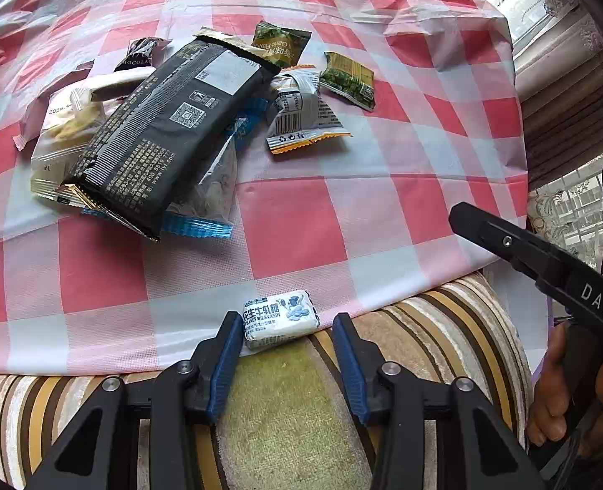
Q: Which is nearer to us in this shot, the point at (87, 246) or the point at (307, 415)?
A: Closer: the point at (307, 415)
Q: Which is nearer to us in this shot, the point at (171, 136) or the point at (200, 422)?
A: Closer: the point at (200, 422)
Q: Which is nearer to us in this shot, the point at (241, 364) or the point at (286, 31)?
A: Closer: the point at (241, 364)
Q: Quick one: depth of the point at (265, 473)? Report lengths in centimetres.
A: The depth is 6.4 centimetres.
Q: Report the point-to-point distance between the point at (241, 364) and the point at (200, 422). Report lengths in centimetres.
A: Roughly 4.7 centimetres in a straight line.
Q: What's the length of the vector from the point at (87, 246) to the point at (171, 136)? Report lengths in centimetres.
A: It comes to 7.7 centimetres.
